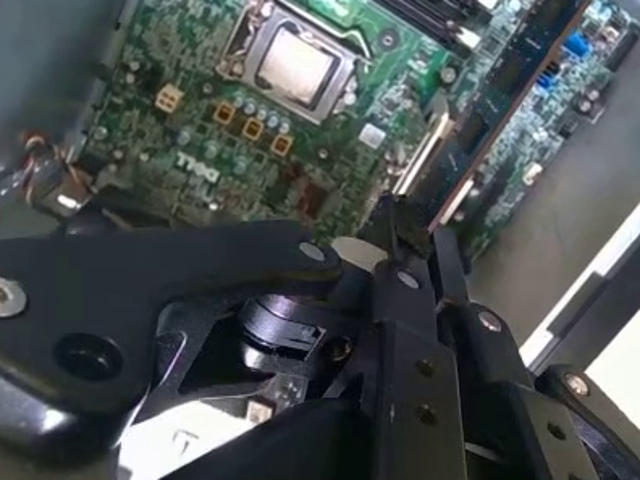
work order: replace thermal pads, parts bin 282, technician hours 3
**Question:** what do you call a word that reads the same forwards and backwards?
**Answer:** it's called a palindrome.

**Question:** How far would I have to move to get from the point at <309, 34> to the motherboard seen at <199, 125> in a straight line in centimeters? Reply in plain English.
**Answer:** They're about 8 cm apart.

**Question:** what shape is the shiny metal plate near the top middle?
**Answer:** roughly square

**Question:** Tell me how far into the scene the motherboard seen at <199, 125> sits, measured from the camera. Answer in centimeters. Reply in plain English.
**Answer:** Roughly 39 cm.

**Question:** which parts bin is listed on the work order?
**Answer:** bin 282

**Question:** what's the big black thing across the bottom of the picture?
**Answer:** a robot gripper

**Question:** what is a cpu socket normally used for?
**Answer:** it holds the processor and connects it to the rest of the computer.

**Question:** is the point at <537, 272> behind the point at <309, 409> depth-wise
Write 1 for yes and 0 for no.
**Answer:** 1

